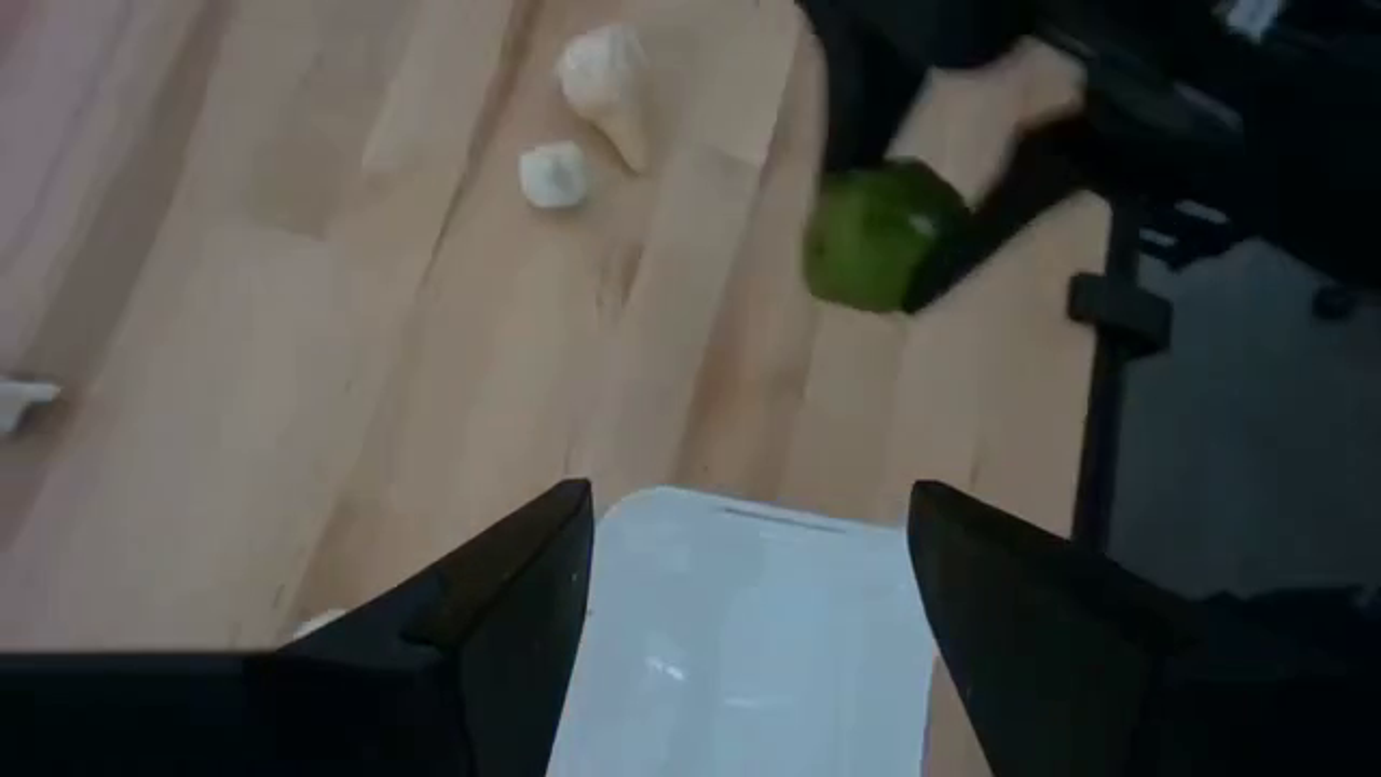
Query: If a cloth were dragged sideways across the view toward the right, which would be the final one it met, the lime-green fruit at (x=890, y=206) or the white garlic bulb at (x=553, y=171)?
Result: the lime-green fruit
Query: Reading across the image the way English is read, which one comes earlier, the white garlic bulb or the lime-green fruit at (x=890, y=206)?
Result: the white garlic bulb
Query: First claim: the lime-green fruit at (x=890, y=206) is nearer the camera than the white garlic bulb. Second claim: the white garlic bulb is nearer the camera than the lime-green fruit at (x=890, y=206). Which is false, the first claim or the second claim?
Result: the second claim
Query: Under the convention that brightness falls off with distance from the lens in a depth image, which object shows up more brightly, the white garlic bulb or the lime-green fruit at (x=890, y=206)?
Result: the lime-green fruit
